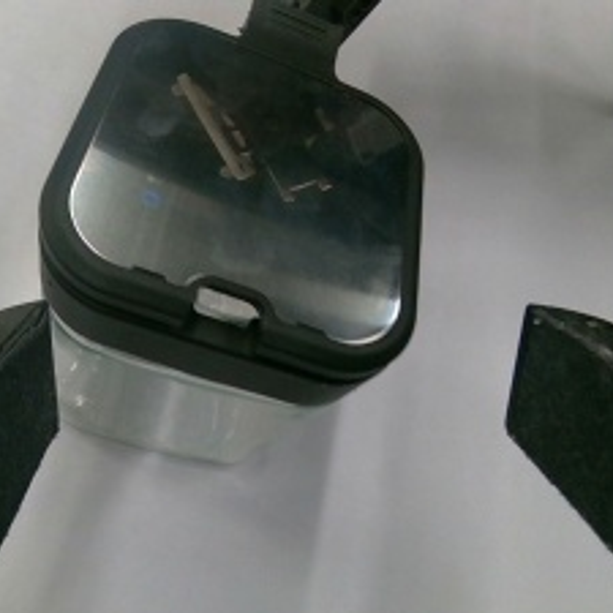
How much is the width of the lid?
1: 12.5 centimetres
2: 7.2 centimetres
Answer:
2
